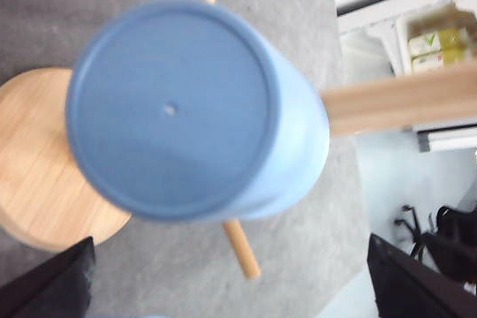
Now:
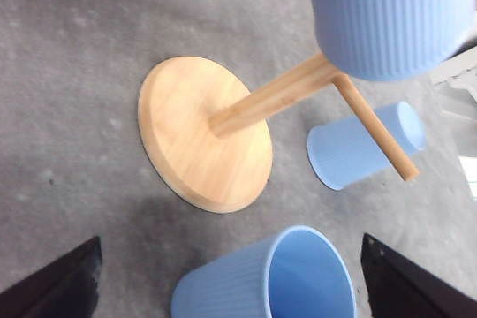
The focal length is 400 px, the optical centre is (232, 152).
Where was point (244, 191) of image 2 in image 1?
[107, 224]
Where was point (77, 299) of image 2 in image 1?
on the gripper
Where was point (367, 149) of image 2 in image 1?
hidden
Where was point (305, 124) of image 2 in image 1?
hidden
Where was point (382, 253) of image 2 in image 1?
on the gripper
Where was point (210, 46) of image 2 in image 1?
[80, 46]
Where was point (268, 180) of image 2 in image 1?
hidden
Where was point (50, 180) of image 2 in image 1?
out of view
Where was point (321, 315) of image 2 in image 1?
out of view
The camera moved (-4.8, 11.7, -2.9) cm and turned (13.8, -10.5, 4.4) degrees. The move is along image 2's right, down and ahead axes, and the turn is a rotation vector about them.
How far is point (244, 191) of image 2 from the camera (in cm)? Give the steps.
In image 1: (107, 224)
Lens distortion: small
Corrected for the turn = (107, 224) rotated by (-13.8, 10.5, -4.4) degrees = (188, 332)
Parallax in y = 332 − 191 = 141 px
Pixels from centre = 332 − 152 = 180 px
Depth = (focal length × move down − pixels from centre × move ahead) ÷ parallax = (400 × 11.7 − 180 × (-2.9)) ÷ 141 = (4680 − (-522)) ÷ 141 = 5202 ÷ 141 = 36.9 cm
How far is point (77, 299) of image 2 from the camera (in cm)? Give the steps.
In image 1: it moves with the camera, so can't triangulate
Depth ≈ 10.5 cm
